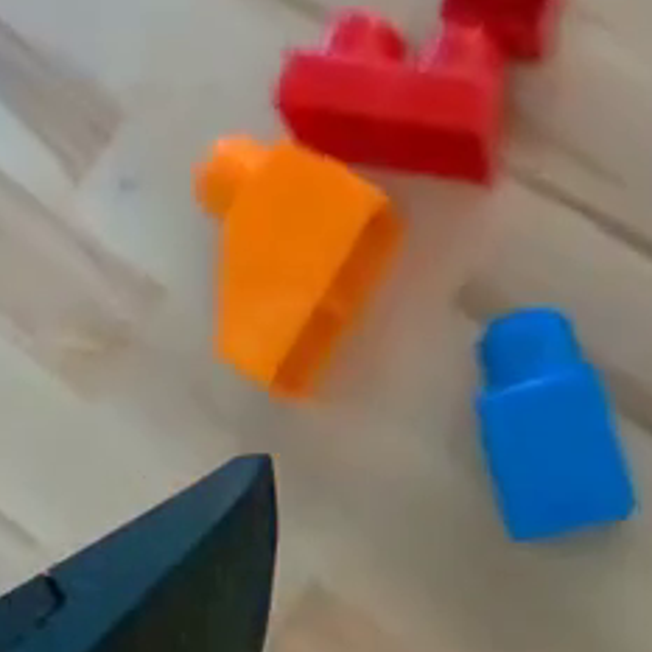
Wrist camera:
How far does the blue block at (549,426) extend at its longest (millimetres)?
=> Best guess, 58 mm.
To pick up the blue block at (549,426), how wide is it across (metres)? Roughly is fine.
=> Around 0.03 m across.
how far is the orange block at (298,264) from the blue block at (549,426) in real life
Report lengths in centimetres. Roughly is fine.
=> About 8 cm, straight-line.
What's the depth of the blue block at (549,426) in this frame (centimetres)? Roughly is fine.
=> Approximately 23 cm.
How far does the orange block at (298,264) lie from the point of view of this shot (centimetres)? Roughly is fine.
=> 25 cm, roughly.
